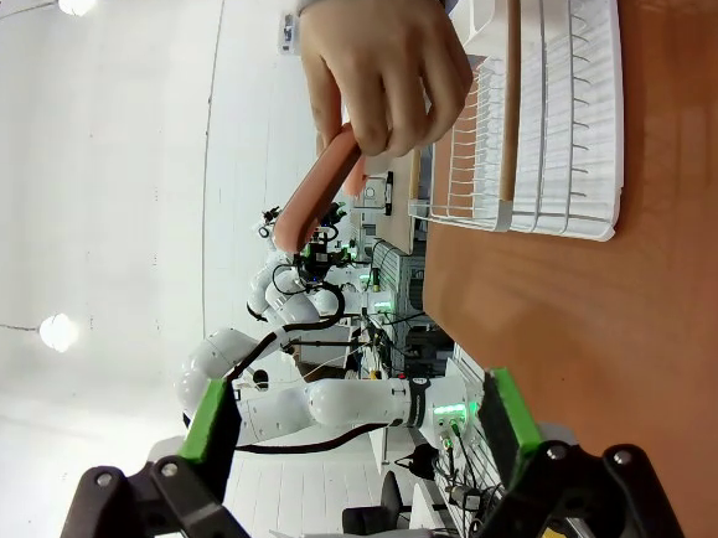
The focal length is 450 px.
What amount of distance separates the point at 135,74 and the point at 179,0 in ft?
3.303

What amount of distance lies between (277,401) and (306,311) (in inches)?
11.68

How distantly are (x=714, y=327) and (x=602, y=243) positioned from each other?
0.619 feet

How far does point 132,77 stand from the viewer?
169.84 inches

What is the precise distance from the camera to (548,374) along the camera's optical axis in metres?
0.547

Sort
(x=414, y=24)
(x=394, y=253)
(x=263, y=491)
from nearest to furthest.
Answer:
1. (x=414, y=24)
2. (x=394, y=253)
3. (x=263, y=491)

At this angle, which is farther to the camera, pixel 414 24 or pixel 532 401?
pixel 532 401

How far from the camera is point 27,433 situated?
3.490m

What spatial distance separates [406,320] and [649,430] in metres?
1.829

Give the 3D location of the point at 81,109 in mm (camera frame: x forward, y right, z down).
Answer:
(4212, -3182, -1818)

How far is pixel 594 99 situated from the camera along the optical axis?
448 mm

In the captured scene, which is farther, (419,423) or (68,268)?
(68,268)

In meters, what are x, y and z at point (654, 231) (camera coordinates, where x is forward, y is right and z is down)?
(0.363, 0.282, -0.036)

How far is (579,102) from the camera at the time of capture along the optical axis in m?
0.482

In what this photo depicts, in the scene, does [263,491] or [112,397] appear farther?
[112,397]

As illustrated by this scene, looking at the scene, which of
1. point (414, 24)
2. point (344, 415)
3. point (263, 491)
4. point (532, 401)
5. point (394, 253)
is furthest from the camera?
point (263, 491)

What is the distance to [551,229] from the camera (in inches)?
21.85

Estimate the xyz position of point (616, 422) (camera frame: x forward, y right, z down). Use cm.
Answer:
(39.5, 26.8, 16.0)

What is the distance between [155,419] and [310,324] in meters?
3.821

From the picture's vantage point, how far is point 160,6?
13.734 ft

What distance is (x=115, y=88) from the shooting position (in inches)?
168.86

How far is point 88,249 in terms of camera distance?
15.042ft

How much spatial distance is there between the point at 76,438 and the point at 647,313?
479.9 cm
